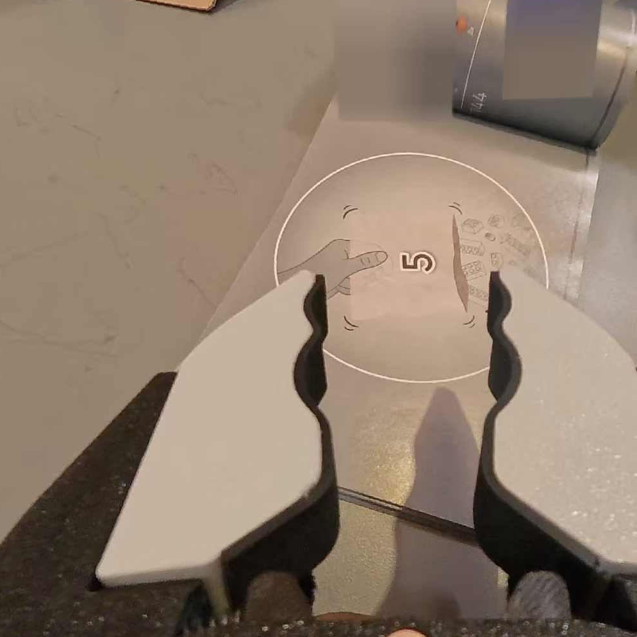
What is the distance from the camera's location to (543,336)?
9.4 centimetres

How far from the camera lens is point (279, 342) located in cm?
10.2

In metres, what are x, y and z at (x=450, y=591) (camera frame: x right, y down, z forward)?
(0.039, 0.078, 0.142)

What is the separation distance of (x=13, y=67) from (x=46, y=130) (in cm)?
5.1

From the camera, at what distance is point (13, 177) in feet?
0.772

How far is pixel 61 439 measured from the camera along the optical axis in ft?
0.572

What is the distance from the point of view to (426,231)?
210 millimetres

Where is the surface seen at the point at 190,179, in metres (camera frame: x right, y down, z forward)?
(-0.051, -0.059, 0.233)

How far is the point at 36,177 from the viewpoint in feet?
0.771

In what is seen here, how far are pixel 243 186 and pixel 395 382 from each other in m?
0.111

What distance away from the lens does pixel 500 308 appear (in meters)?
0.110

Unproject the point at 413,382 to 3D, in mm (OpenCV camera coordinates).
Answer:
(34, 22, 176)

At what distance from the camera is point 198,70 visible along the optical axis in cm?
27.5

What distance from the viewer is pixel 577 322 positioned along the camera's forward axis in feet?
0.318
